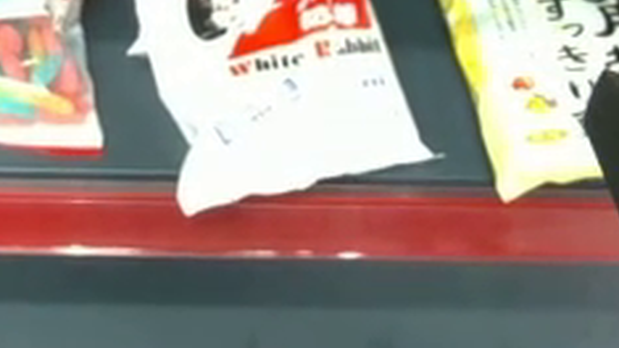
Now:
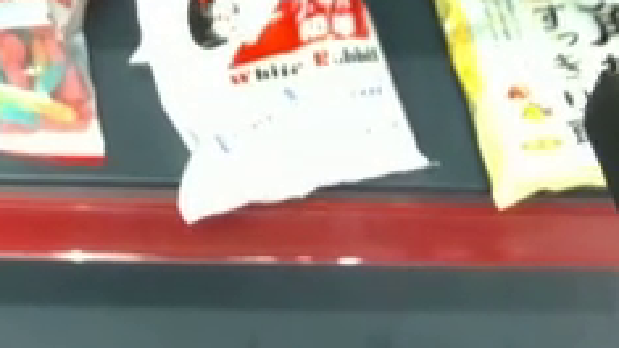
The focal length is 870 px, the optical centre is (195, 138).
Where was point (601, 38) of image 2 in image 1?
[607, 29]
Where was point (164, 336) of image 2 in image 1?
[163, 333]
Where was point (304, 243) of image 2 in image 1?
[304, 237]
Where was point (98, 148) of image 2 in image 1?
[96, 141]
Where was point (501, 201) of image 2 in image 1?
[506, 194]
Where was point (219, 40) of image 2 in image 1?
[219, 31]
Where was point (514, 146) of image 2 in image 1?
[519, 138]
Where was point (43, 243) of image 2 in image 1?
[41, 237]
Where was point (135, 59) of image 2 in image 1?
[133, 50]
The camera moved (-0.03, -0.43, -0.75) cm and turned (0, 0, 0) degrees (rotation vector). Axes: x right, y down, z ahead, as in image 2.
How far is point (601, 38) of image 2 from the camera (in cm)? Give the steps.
Match in image 1: (607, 29)
Lens distortion: small
With the camera's turn undone = (607, 29) rotated by (0, 0, 0) degrees = (607, 29)
Disparity in y = 29 - 38 = -9 px, too small to triangulate
Estimated depth ~ 48.0 cm
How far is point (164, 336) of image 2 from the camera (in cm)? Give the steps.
Match in image 1: (163, 333)
Lens distortion: small
With the camera's turn undone = (163, 333) rotated by (0, 0, 0) degrees = (163, 333)
Disparity in y = 333 - 336 = -3 px, too small to triangulate
Estimated depth ~ 79.5 cm
